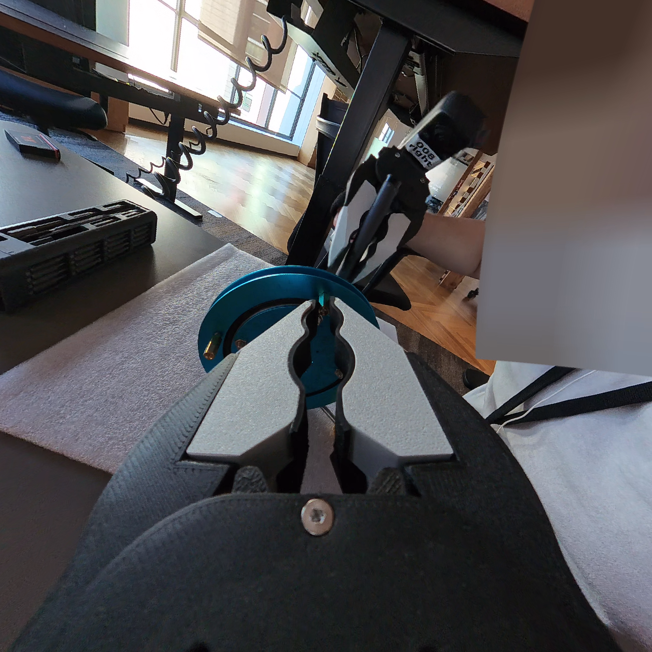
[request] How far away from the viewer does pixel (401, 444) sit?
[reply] 2.6 in
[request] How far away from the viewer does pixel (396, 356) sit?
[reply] 3.7 in
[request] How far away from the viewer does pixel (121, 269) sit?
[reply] 10.7 in
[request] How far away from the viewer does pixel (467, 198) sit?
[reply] 162.9 in
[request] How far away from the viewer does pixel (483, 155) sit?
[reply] 161.4 in
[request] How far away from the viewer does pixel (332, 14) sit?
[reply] 24.8 in
